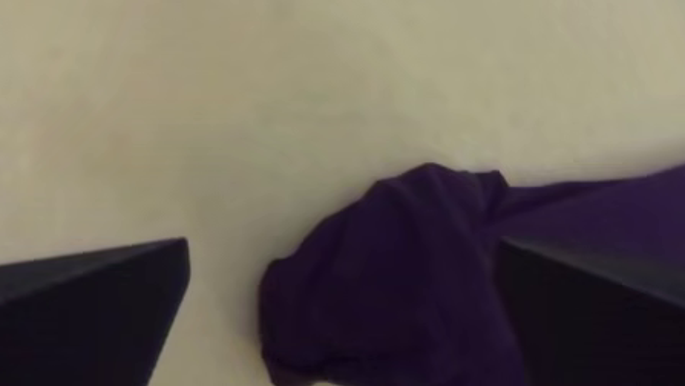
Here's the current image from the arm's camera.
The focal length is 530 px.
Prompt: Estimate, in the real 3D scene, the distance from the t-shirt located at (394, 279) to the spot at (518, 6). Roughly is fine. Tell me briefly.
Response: approx 25 centimetres

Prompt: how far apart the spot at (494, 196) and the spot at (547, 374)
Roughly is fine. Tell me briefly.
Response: About 23 centimetres apart.

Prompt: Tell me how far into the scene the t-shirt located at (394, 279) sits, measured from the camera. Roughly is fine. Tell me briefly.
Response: I'd estimate 26 centimetres.

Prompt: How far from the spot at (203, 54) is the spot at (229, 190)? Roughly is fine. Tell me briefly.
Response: 8 centimetres

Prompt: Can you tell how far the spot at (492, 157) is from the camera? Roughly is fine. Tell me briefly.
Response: About 33 centimetres.

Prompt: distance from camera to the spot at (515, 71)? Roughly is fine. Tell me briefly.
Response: Roughly 36 centimetres from the viewpoint.

